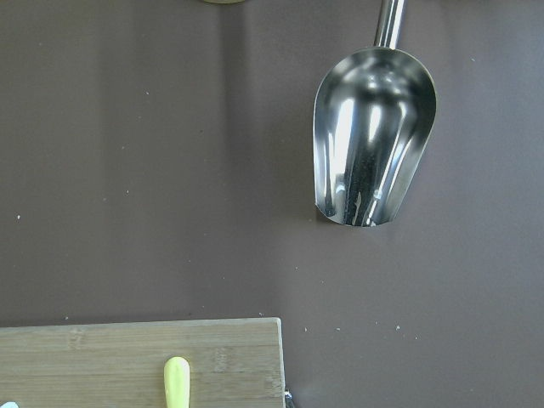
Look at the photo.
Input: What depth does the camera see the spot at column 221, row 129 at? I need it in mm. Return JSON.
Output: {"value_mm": 370}
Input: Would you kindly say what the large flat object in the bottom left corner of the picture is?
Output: It is a wooden board.
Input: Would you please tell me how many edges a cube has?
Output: 12 edges
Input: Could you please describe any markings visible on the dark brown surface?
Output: The dark brown surface is dotted with small, light specks.
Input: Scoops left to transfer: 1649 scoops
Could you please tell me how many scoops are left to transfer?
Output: 1649 scoops
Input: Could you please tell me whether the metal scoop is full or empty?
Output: The metal scoop is empty.
